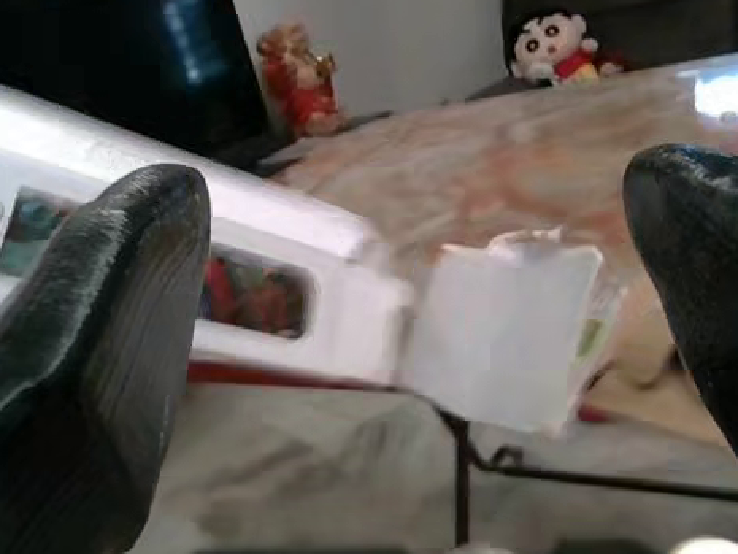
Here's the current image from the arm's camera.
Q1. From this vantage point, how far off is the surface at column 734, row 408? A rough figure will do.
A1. Approximately 0.08m.

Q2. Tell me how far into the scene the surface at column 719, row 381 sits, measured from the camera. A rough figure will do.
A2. Approximately 0.08m.

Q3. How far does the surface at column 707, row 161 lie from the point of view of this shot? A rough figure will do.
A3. Approximately 0.08m.

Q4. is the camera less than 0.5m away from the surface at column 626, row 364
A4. Yep.

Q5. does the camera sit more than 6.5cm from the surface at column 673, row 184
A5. Yep.

